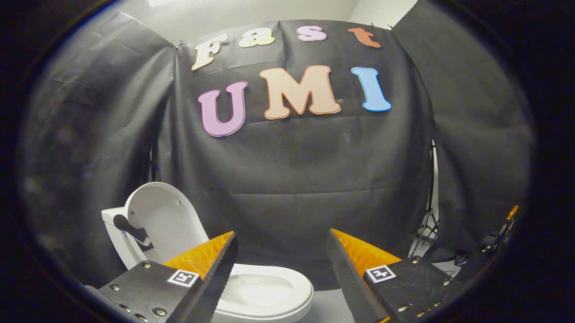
Checking: how far is pixel (275, 108) from my camera right now? In m, please. -> 0.73 m
Depth reading at pixel (320, 77)? In m, please. -> 0.71 m
Is pixel (358, 87) in excess of 1.6 m from the lens? True or false? -> False
Work out how far pixel (403, 234) is from the camera's viewpoint. In m, please. -> 0.65 m
What is the depth value of pixel (317, 295)? In m, please. -> 0.60 m
i need the depth for pixel (418, 201)
In m, please. -> 0.64 m
